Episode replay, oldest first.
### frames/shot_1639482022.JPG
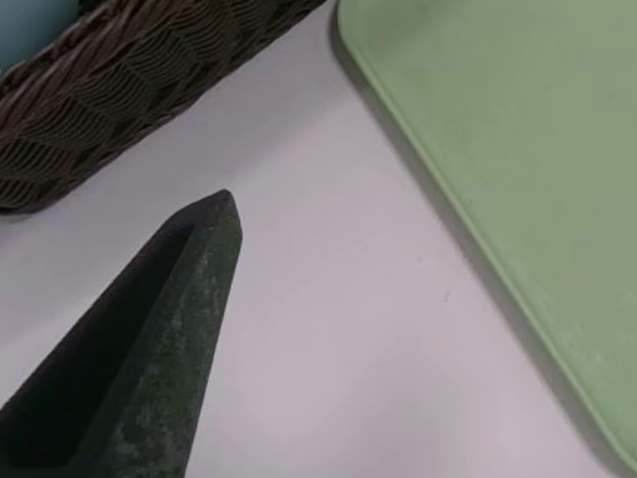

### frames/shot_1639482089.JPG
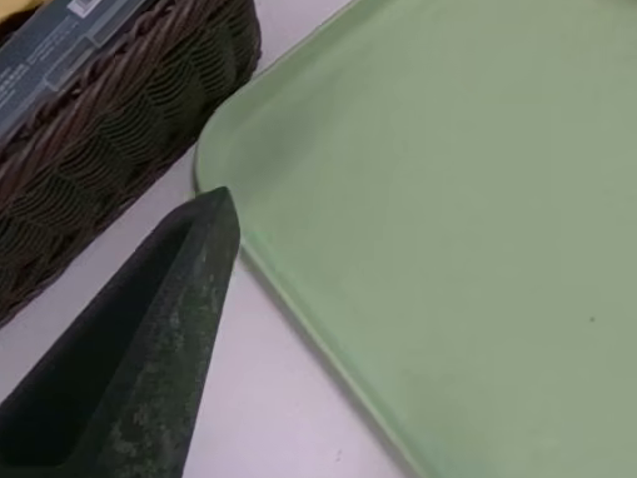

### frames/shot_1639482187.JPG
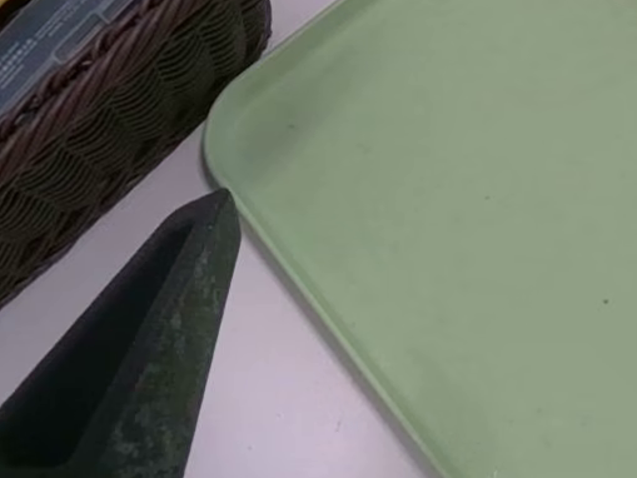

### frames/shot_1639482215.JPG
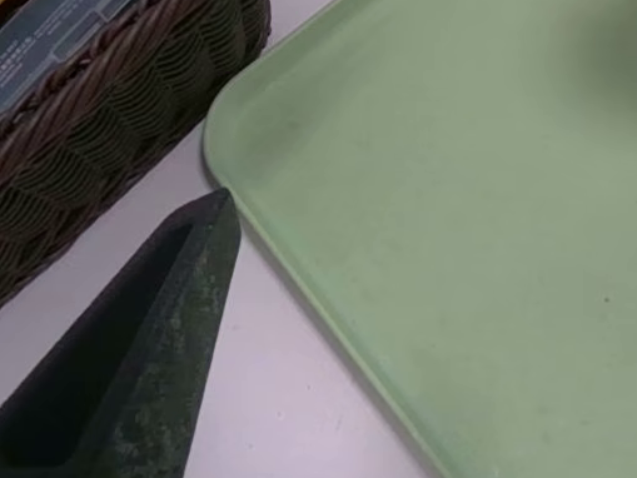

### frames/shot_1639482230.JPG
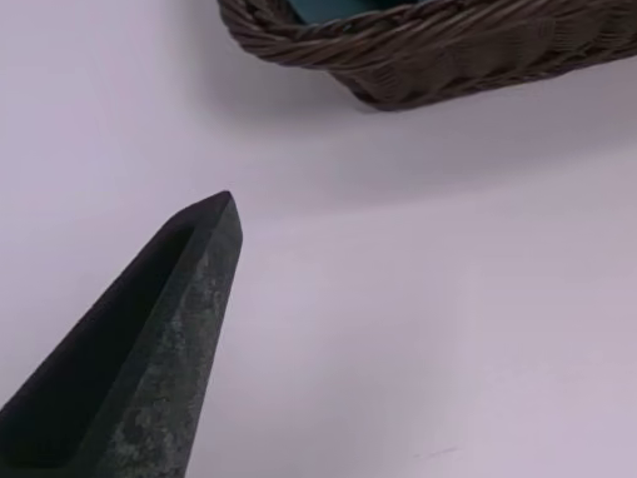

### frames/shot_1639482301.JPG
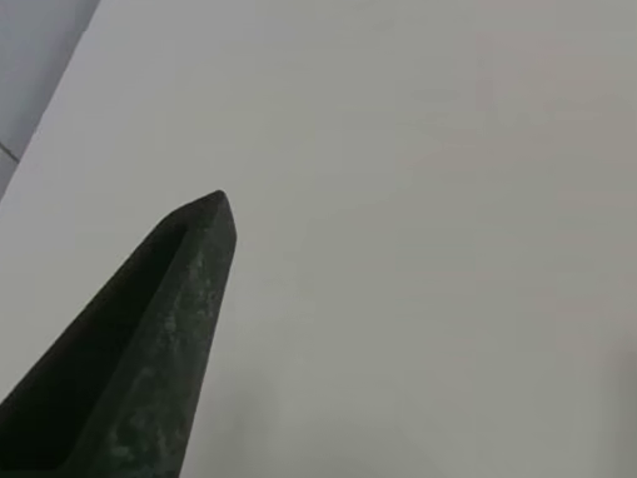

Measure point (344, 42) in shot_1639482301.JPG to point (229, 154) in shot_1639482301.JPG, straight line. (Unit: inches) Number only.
2.5

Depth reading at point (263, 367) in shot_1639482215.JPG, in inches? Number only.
13.2

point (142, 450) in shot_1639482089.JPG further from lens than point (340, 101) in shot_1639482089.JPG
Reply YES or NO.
NO

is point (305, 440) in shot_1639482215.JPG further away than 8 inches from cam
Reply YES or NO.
YES

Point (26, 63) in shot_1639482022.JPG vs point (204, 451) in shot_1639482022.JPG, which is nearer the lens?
point (26, 63) in shot_1639482022.JPG

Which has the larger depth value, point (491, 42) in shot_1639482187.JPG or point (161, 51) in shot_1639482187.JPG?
point (491, 42) in shot_1639482187.JPG

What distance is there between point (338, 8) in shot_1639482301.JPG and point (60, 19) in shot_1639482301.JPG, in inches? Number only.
5.6

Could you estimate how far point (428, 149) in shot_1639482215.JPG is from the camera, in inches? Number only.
13.4

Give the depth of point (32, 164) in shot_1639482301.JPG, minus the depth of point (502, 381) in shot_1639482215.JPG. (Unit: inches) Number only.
2.2

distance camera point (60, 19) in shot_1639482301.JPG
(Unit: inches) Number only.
15.7

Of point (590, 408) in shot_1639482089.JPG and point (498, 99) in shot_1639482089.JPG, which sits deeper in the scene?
point (498, 99) in shot_1639482089.JPG

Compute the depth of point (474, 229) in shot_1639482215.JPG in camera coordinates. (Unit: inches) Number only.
12.7

